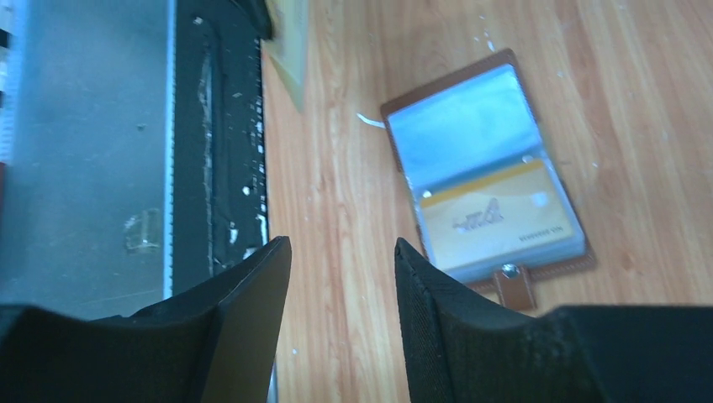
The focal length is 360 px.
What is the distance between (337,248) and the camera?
0.30 meters

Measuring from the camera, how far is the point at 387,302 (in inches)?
10.75

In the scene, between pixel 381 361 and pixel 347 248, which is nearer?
pixel 381 361

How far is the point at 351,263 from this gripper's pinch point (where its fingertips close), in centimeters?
14.5

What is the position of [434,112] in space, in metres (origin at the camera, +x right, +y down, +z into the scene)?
(0.060, -0.064, 0.266)

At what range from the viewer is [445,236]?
0.25 meters

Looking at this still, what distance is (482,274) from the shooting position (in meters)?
0.24

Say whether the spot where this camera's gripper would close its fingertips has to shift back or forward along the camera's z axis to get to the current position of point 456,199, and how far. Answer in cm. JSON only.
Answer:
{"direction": "forward", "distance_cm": 10.2}

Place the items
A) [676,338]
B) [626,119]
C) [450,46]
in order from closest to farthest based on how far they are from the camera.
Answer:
[676,338], [626,119], [450,46]

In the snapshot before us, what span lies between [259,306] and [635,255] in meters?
0.23

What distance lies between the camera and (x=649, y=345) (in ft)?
0.10

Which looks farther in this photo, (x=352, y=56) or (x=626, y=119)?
(x=352, y=56)

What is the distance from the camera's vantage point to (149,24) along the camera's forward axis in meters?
0.45

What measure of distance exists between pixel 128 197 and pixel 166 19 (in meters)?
0.22

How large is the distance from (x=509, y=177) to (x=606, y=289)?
0.09 meters

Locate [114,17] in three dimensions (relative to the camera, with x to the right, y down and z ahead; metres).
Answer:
(-0.327, -0.250, 0.490)

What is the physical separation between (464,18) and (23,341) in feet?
1.05

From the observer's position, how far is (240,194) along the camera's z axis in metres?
0.35

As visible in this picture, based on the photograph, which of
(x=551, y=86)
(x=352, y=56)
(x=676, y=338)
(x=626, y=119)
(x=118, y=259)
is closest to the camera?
(x=676, y=338)

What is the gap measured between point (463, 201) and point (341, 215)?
0.331 feet

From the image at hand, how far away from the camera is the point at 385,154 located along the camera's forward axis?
0.29 m

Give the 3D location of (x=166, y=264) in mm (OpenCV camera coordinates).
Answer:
(-192, 67, 370)

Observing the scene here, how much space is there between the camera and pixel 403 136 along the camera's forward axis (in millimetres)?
275

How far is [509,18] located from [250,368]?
0.29 meters

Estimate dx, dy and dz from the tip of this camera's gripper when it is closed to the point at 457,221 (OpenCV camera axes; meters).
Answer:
(0.077, -0.005, 0.098)

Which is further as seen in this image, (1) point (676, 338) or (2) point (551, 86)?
(2) point (551, 86)

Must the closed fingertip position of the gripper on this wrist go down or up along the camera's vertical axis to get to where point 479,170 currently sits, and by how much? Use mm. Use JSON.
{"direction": "up", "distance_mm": 40}
